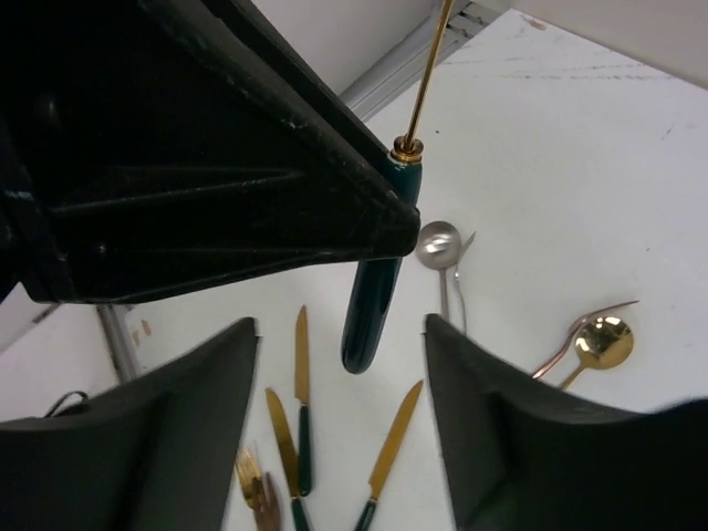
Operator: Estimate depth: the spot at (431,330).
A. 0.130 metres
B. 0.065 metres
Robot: A
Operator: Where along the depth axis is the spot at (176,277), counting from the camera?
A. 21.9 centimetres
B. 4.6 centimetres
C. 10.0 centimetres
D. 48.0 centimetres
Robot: C
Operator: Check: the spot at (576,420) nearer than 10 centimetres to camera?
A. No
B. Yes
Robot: B
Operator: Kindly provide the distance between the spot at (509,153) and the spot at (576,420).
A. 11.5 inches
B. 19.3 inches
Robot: B
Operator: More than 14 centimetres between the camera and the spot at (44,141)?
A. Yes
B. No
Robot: B
